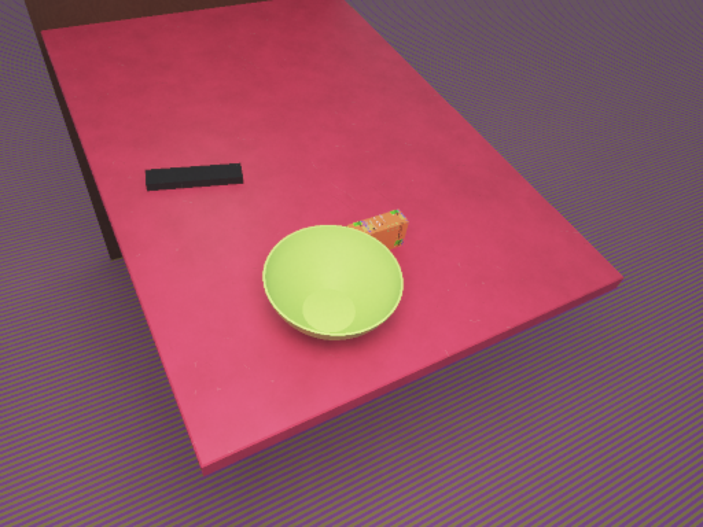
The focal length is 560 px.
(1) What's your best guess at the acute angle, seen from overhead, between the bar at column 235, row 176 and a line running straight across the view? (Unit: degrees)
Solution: 14
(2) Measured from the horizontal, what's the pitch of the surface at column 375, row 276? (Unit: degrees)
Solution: 55
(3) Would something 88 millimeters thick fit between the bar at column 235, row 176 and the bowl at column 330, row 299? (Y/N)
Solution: Y
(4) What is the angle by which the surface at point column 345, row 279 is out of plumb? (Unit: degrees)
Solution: 42
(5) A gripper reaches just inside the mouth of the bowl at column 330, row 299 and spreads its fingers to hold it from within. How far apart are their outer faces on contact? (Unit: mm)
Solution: 164
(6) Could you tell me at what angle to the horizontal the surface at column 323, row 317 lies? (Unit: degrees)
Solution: 0
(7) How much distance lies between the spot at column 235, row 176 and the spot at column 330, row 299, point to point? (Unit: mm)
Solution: 262
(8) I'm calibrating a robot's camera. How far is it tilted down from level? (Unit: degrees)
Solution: 50
